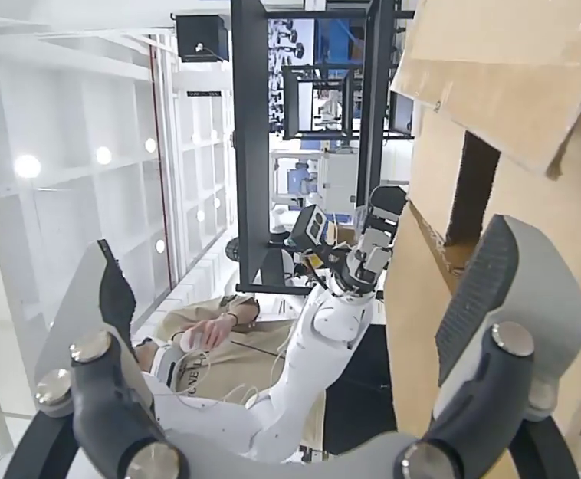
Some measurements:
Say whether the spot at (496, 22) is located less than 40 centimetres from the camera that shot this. yes
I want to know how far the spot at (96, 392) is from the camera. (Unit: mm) approximately 74 millimetres
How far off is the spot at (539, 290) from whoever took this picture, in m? approximately 0.077 metres
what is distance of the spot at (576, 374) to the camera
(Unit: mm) approximately 136 millimetres
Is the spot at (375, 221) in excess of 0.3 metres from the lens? yes
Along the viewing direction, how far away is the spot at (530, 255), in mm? approximately 81 millimetres
